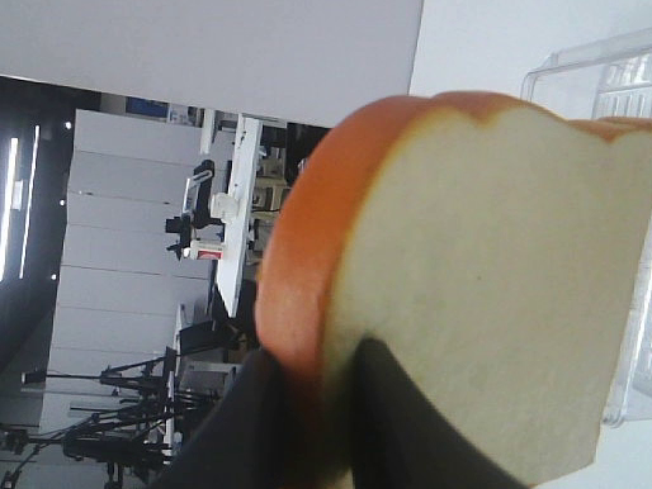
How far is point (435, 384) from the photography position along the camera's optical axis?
0.124m

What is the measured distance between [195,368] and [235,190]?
2.191 metres

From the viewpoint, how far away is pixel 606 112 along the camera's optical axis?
410 mm

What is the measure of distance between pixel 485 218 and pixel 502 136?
0.016 metres

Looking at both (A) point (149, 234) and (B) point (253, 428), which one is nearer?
(B) point (253, 428)

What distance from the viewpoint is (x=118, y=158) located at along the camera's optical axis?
5010 mm

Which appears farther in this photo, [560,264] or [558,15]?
[558,15]

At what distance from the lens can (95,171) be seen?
497.7cm

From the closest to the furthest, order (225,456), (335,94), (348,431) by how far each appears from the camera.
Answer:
(225,456), (348,431), (335,94)

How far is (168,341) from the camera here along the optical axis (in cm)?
523.4

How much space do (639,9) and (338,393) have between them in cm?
38.6

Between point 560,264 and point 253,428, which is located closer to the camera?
point 253,428

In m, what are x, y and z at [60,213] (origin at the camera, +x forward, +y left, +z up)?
(5.231, 2.219, 0.260)

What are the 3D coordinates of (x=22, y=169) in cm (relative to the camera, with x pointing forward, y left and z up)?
(508.9, 247.2, 61.5)

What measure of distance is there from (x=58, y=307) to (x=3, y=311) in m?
0.549

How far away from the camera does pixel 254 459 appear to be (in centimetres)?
8.1

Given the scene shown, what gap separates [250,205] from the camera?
2233 mm

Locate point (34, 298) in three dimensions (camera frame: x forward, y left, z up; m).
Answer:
(5.249, 2.429, -0.449)

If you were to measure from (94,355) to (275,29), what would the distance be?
4.879 meters

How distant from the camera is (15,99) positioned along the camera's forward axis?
197.07 inches

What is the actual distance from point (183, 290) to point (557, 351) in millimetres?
5214

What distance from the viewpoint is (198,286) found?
5.231 meters

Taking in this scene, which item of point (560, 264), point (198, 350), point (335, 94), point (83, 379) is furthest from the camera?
point (83, 379)
